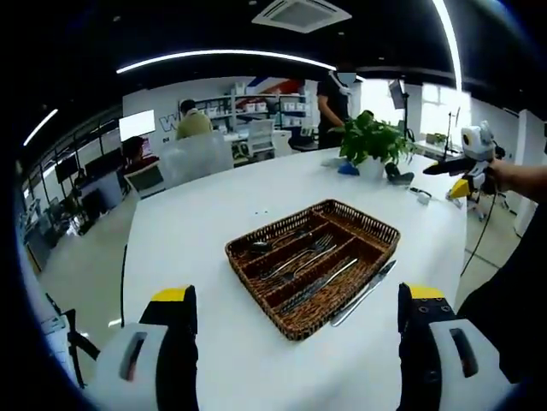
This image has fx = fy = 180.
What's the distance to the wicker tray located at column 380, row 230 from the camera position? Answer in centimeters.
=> 43.4 cm
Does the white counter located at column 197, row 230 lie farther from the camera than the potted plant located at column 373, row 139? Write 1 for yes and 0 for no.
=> 0
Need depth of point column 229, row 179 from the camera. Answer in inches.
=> 35.6 in
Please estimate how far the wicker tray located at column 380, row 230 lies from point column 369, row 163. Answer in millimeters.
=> 478 mm
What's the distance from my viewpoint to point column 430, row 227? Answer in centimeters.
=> 47.0 cm
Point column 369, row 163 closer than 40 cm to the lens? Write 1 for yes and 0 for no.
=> 0
